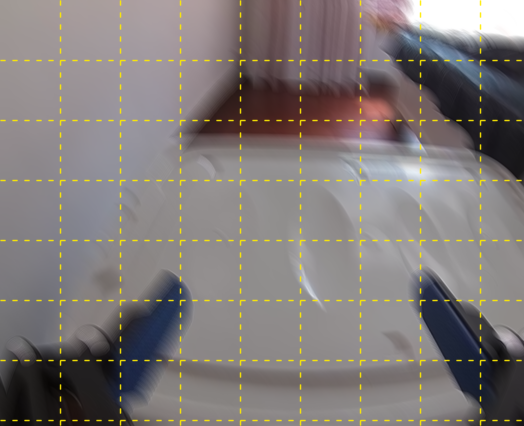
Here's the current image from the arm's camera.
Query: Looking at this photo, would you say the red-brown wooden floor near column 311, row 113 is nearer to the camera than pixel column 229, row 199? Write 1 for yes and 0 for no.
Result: 0
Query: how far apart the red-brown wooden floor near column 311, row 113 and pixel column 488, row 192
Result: 125.4 cm
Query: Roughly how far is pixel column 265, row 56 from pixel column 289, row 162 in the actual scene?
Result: 165.3 cm
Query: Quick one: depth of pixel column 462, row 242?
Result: 30.9 cm
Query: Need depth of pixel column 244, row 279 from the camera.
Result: 29.3 cm
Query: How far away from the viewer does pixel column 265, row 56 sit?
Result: 179.5 cm
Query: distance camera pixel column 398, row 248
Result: 31.3 cm
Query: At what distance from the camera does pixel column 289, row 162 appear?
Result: 45.6 cm
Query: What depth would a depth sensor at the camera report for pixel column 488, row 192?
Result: 37.8 cm
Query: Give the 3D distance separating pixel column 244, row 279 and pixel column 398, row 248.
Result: 17.8 cm
